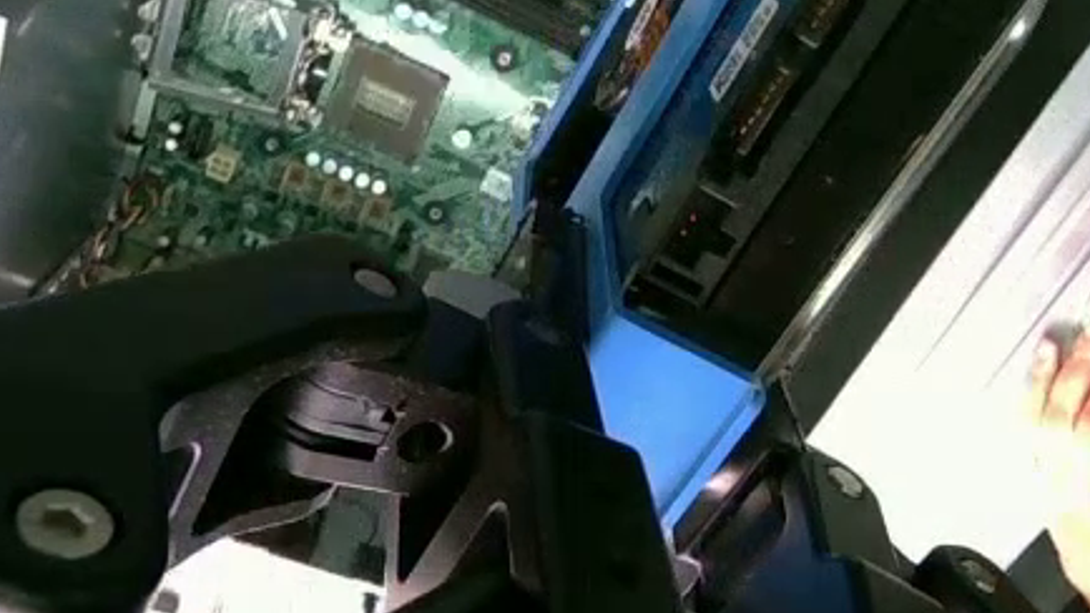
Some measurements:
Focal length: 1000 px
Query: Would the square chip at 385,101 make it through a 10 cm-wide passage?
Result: Yes
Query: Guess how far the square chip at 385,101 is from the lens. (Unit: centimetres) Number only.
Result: 41.2
